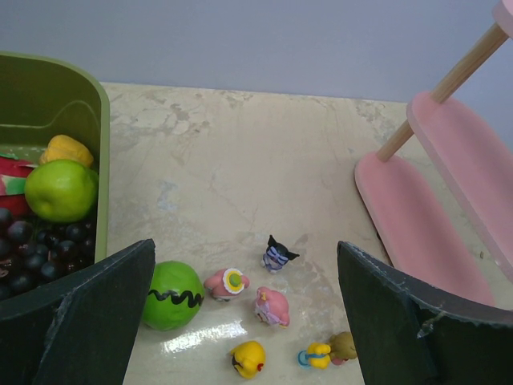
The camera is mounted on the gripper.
**Question:** To grab the black zigzag, do I steer left or right?
**Answer:** Left, I think.

**Question:** Along the gripper's axis, how far is the black zigzag ahead of the jaws (mm)? Roughly is fine.
**Answer:** Around 69 millimetres to go.

**Question:** How far must you still advance to be level with the round green ball (mm)? Roughly is fine.
**Answer:** Around 71 millimetres forward.

**Question:** Estimate how far from the lens the yellow toy @ (248, 356) is. Report lengths in mm. Roughly is fine.
**Answer:** Looks like 360 millimetres.

